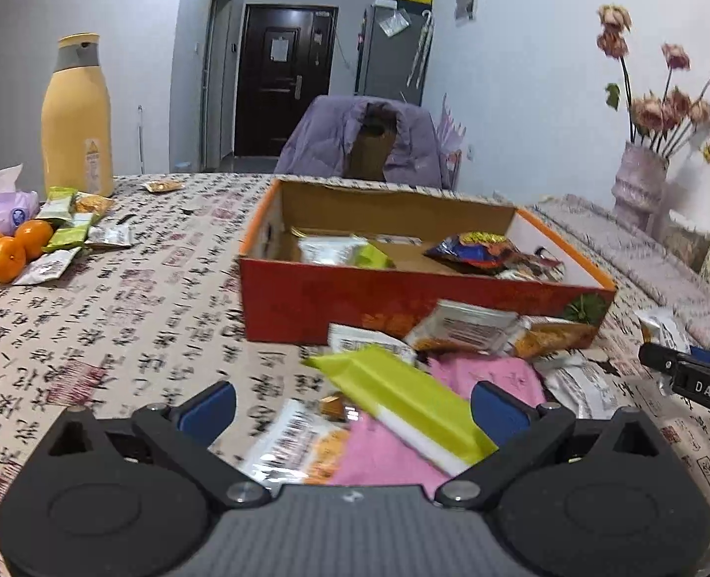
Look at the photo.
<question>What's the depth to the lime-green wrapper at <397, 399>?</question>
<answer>18.0 centimetres</answer>
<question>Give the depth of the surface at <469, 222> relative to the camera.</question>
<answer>47.7 centimetres</answer>
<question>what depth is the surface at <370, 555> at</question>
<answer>4.3 centimetres</answer>
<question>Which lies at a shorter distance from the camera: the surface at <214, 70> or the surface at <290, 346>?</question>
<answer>the surface at <290, 346></answer>
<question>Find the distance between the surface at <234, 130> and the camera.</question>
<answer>433.1 centimetres</answer>
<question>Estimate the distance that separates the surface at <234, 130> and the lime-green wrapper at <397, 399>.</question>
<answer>492.4 centimetres</answer>
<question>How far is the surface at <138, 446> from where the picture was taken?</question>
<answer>7.8 centimetres</answer>
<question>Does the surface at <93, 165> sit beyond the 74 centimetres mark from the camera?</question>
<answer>no</answer>
